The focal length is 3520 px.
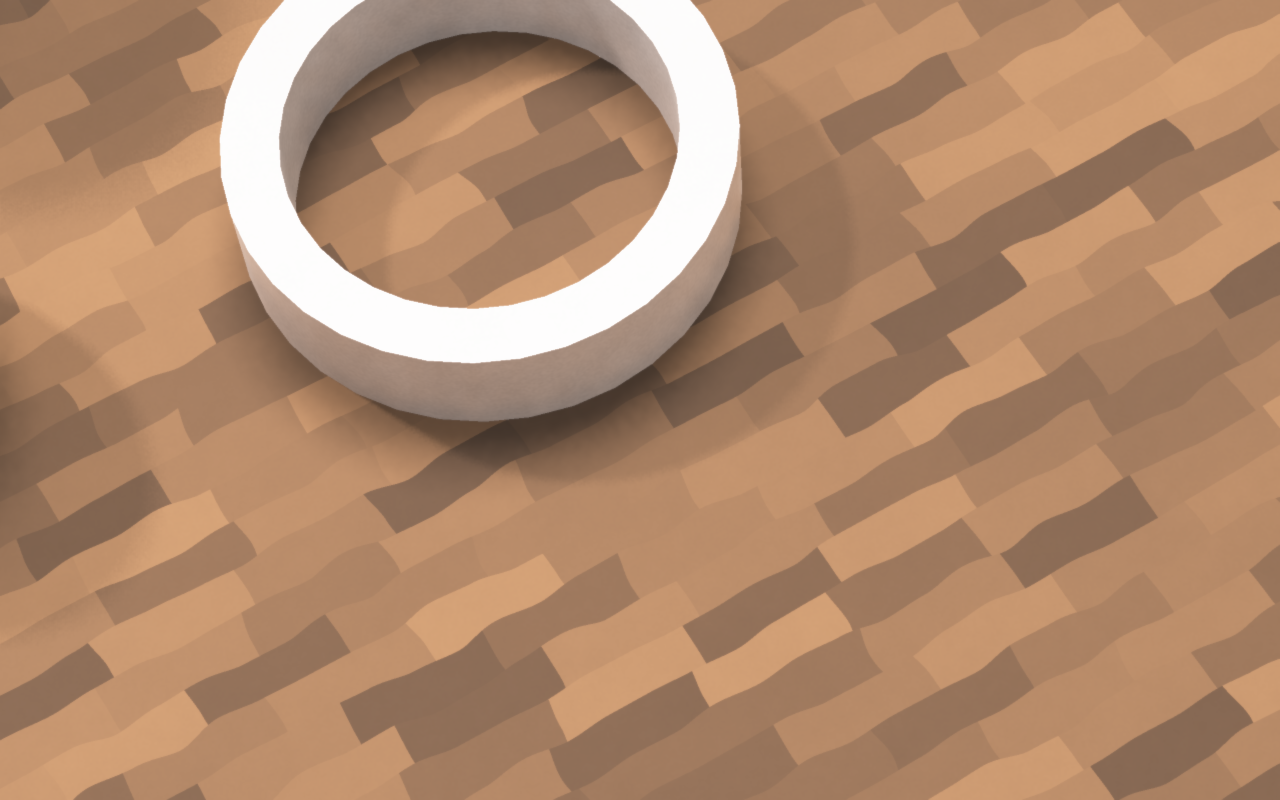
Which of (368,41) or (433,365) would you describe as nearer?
(433,365)

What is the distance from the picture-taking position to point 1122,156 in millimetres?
683

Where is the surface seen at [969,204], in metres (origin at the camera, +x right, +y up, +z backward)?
(0.064, 0.038, -0.680)

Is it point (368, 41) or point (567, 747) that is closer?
point (567, 747)

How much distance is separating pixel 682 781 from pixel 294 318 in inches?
4.48

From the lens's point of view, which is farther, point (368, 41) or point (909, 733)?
point (368, 41)

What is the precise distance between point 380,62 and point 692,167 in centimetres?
7.7

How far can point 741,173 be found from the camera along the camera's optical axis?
0.685m

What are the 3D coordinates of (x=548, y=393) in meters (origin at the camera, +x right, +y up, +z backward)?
(-0.017, 0.001, -0.657)

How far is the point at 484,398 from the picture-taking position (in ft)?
2.149

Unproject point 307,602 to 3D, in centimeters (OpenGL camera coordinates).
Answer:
(-6.1, -3.7, -64.9)

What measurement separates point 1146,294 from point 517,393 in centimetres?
12.1

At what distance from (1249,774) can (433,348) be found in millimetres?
166

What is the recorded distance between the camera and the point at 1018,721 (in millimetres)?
631

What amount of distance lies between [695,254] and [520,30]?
77 mm

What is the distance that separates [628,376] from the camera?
665 mm

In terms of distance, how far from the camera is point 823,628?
2.104ft

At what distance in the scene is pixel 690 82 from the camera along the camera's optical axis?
0.667 meters

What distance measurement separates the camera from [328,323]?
64.7cm

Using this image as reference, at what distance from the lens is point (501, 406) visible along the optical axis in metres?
0.659

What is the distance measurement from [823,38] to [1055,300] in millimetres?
74
